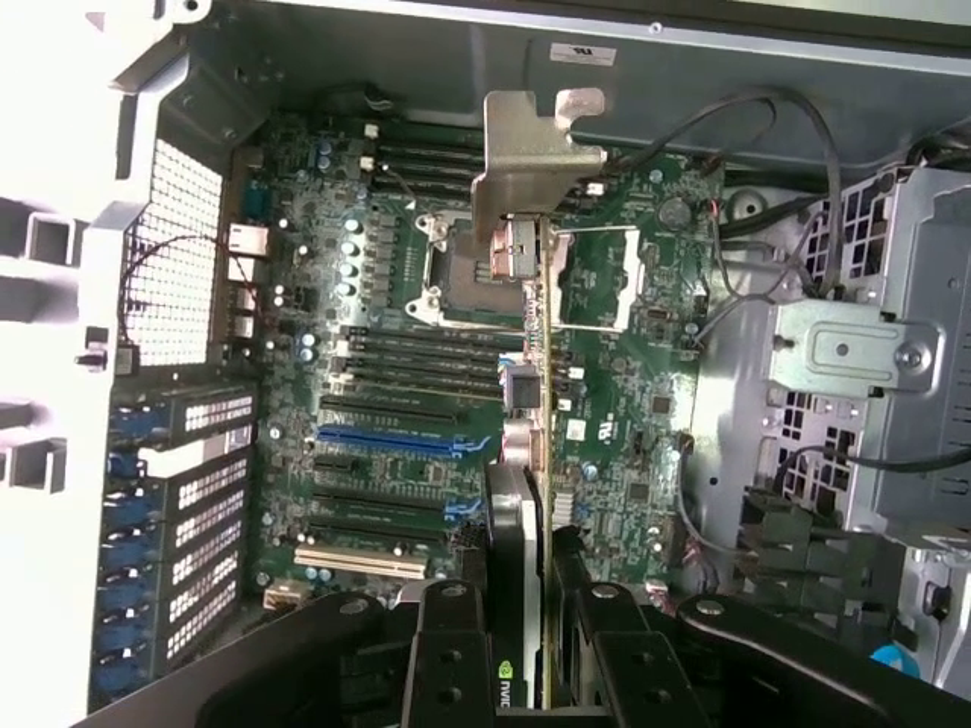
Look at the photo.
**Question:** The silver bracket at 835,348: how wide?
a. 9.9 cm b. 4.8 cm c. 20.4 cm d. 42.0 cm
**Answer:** b

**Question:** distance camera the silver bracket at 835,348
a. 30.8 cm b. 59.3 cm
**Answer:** a

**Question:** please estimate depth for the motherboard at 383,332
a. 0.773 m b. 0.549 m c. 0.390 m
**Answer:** c

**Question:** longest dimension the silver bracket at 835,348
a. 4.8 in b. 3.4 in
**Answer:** b

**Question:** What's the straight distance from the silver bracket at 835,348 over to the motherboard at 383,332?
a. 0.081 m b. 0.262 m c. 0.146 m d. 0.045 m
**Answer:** b

